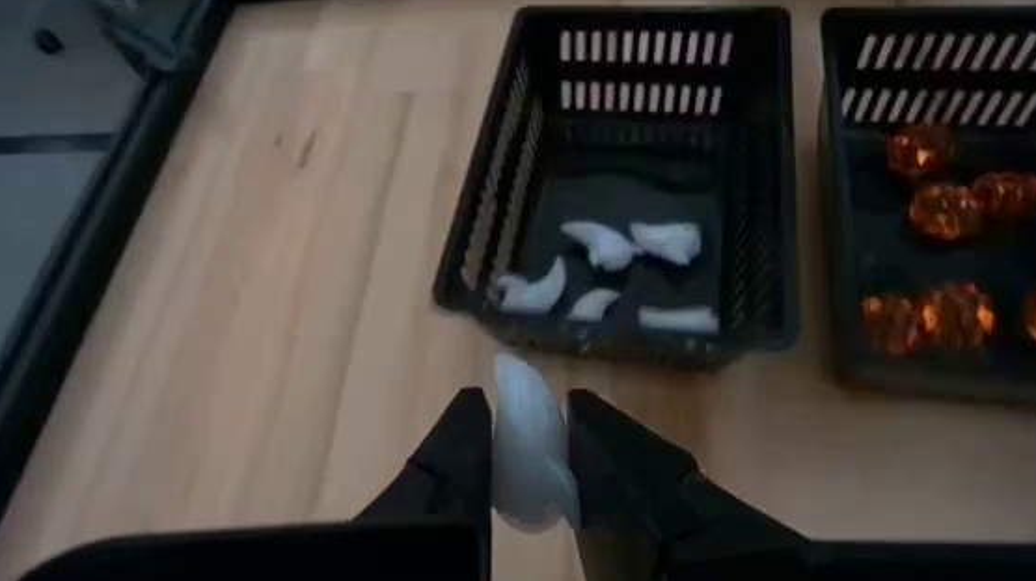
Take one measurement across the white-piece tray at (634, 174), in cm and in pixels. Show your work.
Real size ≈ 11.2 cm
Edges: (463, 185), (795, 188)
Size in pixels = sqrt((795 - 463)^2 + (188 - 185)^2) = 332 px
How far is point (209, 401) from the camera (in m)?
0.252
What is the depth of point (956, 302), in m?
0.215
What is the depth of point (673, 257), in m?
0.247
